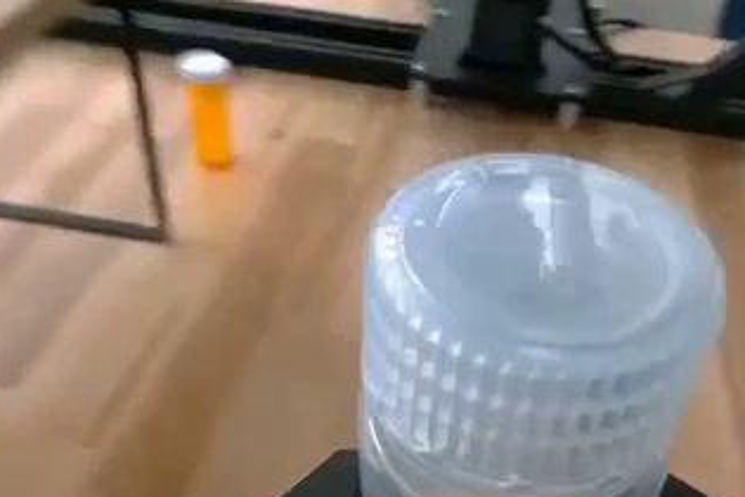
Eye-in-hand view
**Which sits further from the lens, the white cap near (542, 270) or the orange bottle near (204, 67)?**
The orange bottle

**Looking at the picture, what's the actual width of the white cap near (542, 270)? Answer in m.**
0.033m

